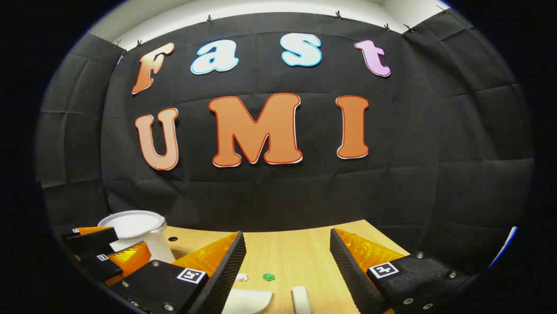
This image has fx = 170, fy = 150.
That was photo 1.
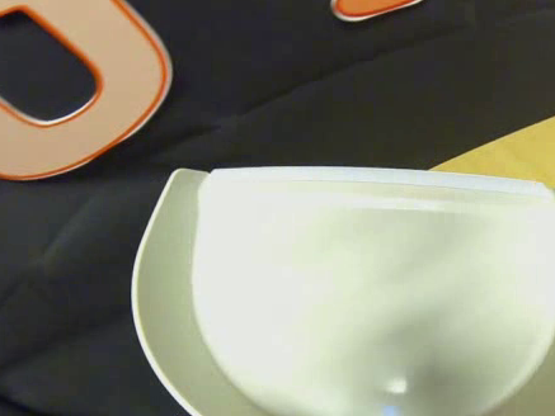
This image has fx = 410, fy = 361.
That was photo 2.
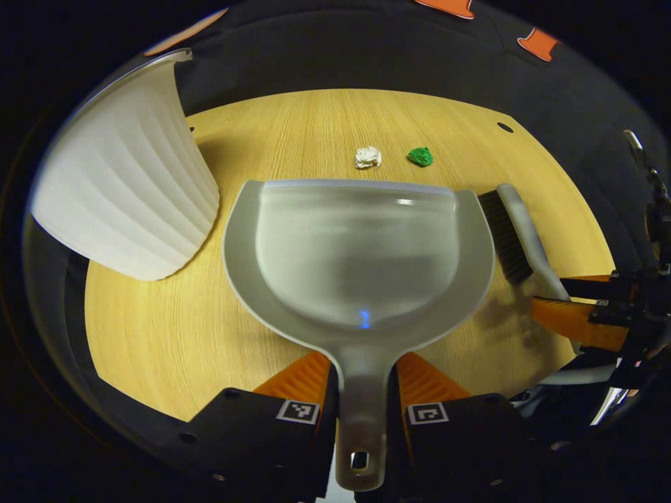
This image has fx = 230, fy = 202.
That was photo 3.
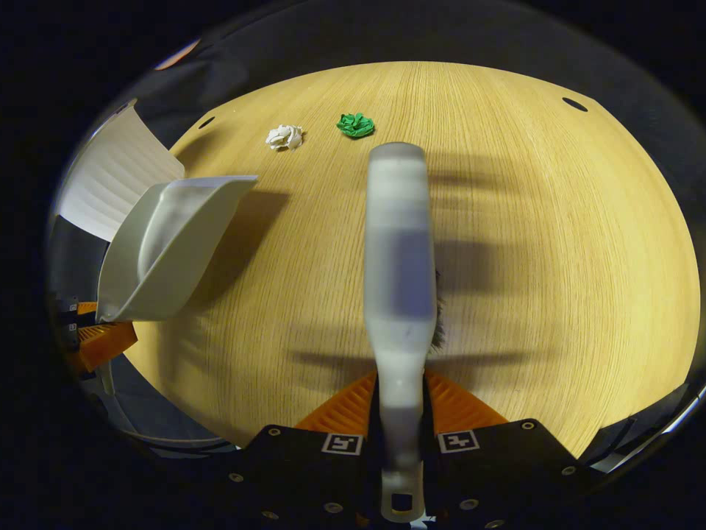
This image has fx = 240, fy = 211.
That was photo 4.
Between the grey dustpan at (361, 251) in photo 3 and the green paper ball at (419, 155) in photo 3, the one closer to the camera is the grey dustpan.
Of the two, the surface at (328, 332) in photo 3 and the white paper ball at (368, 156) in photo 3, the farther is the white paper ball at (368, 156) in photo 3.
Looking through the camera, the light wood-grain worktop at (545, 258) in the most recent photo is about 0.14 m away.
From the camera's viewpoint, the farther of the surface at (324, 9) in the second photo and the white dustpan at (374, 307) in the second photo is the surface at (324, 9) in the second photo.
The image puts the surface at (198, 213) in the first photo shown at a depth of 0.63 m.
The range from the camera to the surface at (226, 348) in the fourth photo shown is 0.19 m.
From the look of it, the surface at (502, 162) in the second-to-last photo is 0.31 m from the camera.
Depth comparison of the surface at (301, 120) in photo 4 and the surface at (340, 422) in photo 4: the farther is the surface at (301, 120) in photo 4.
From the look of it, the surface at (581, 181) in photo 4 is 0.15 m from the camera.
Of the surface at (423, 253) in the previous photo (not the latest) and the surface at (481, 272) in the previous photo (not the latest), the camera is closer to the surface at (481, 272) in the previous photo (not the latest).
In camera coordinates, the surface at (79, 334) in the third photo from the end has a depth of 0.52 m.
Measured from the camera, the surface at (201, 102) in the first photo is 0.56 m away.
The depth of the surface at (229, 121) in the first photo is 0.57 m.
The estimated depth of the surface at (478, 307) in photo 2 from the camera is 0.15 m.
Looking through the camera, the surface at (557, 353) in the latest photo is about 0.11 m away.
